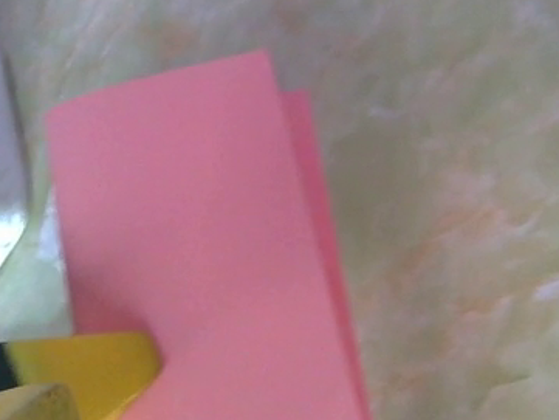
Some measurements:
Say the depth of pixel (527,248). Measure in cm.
Approximately 20.9 cm
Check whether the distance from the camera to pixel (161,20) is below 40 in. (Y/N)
Y
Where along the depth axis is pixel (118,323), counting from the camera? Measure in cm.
Approximately 20.7 cm
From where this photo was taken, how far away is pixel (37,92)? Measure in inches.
Approximately 22.9 in
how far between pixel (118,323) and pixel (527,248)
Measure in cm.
Approximately 14.2 cm
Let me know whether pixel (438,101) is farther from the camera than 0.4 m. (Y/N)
N
